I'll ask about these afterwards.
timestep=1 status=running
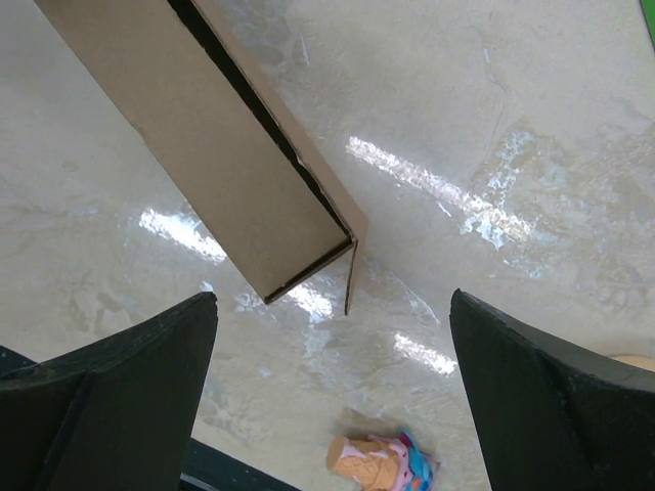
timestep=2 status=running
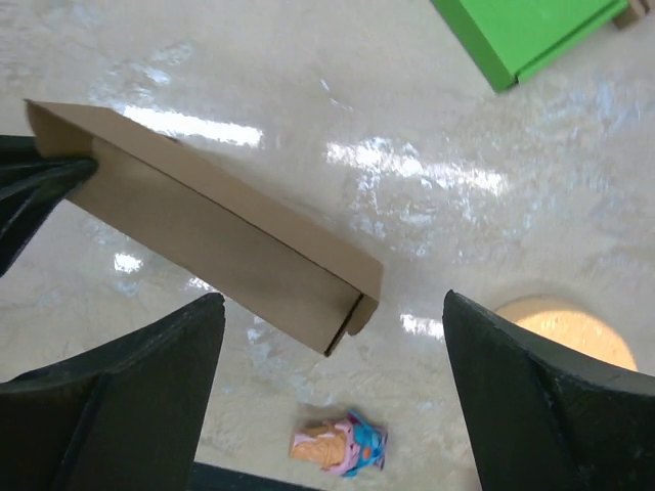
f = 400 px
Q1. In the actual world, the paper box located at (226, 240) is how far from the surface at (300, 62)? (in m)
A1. approximately 0.155 m

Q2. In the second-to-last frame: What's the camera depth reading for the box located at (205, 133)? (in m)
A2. approximately 0.171 m

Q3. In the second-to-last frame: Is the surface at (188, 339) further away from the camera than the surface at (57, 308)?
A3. no

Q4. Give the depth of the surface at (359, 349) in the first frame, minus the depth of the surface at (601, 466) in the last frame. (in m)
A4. 0.214 m

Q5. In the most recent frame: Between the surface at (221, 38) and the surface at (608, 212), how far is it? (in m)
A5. approximately 0.313 m

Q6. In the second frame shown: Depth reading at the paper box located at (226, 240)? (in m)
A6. approximately 0.224 m

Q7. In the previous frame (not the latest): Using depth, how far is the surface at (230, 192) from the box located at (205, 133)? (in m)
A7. approximately 0.027 m

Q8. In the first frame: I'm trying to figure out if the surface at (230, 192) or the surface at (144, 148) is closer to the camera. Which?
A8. the surface at (230, 192)

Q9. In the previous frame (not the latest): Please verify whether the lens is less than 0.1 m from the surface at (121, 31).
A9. no

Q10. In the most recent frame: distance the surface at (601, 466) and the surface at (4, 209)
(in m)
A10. approximately 0.228 m

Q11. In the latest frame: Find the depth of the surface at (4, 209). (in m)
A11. approximately 0.177 m

